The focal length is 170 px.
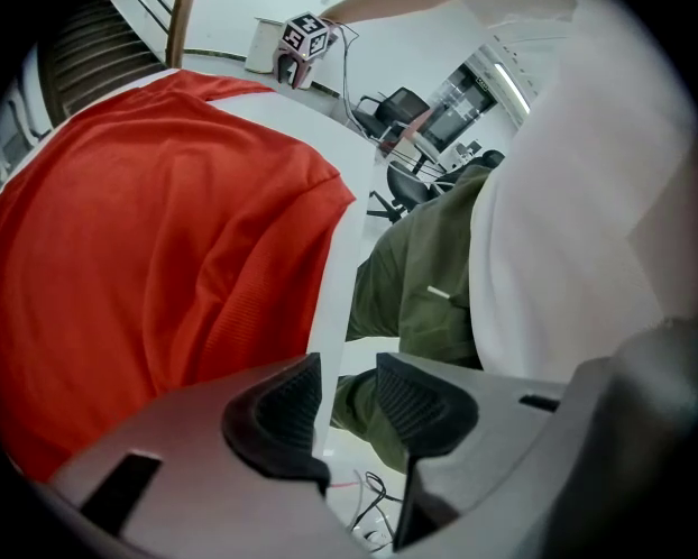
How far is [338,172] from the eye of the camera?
176 mm

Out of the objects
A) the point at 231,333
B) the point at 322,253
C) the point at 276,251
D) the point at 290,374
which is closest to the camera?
the point at 290,374

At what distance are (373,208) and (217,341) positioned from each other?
153.1 centimetres

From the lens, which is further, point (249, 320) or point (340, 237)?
point (340, 237)

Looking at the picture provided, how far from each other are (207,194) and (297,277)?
0.354 ft

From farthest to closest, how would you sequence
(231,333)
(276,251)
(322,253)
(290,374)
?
(322,253)
(276,251)
(231,333)
(290,374)

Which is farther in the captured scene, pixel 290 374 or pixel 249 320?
pixel 249 320

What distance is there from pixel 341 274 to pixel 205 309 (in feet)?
0.375

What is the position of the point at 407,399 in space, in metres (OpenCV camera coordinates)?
(0.029, 0.058, 0.071)

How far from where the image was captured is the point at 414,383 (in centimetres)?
6.5

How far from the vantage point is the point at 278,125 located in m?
0.197

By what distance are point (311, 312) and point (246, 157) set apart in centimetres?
17.4

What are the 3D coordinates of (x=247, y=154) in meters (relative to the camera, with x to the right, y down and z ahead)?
(-0.110, -0.134, 0.140)

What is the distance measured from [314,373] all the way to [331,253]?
0.111 m

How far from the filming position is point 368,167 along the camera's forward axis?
268 mm

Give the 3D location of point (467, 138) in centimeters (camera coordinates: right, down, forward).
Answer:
(291.6, -342.3, 288.2)

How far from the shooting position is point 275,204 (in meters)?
0.128

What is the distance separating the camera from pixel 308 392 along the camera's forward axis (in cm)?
8.1

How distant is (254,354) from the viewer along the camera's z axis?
9.7 centimetres

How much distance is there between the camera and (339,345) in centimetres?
13.8

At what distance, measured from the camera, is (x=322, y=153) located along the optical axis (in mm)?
219

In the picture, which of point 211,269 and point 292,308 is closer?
point 211,269

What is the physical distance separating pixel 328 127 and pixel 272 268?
1.075 feet
